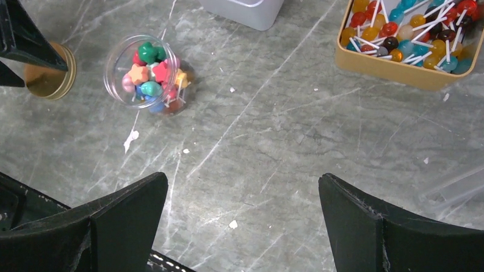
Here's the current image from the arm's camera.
**Question:** lateral delta fingertips to the jar
[A] right by 0.10m
[B] left by 0.10m
**Answer:** B

**Question:** Please estimate how far the jar lies ahead of the gripper tips along its pointing axis.
[A] 0.69m
[B] 0.16m
[C] 0.33m
[D] 1.46m
**Answer:** B

**Question:** The gripper needs to line up with the yellow box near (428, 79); what side-to-side move does that take?
[A] right by 0.17m
[B] left by 0.17m
**Answer:** A

**Question:** The yellow box: how far in front of the fingers, along the direction the hand points?
[A] 0.39m
[B] 0.69m
[C] 0.12m
[D] 0.22m
**Answer:** C

